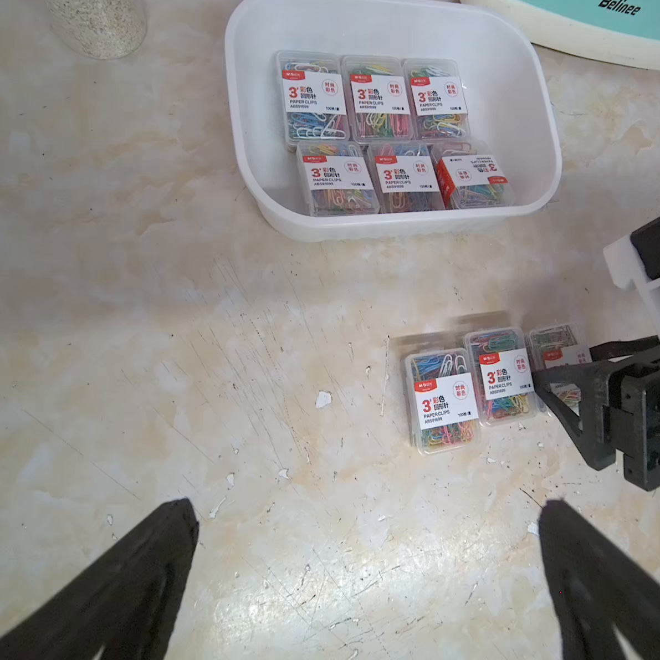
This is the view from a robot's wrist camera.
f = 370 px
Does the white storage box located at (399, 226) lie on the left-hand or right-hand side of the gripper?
Right.
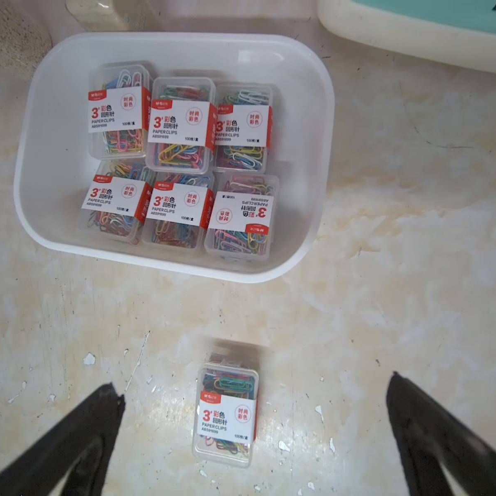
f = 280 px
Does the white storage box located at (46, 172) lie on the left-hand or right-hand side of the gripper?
Left.
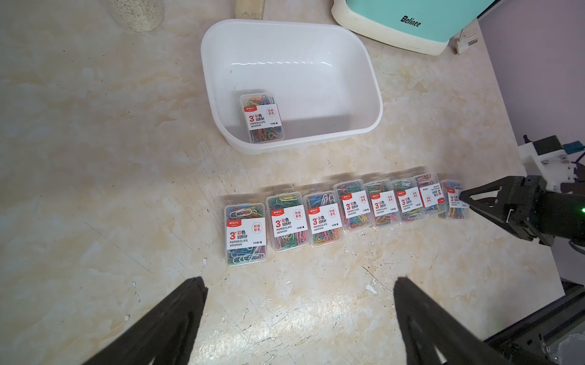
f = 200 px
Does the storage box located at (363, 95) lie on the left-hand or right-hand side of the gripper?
Right.
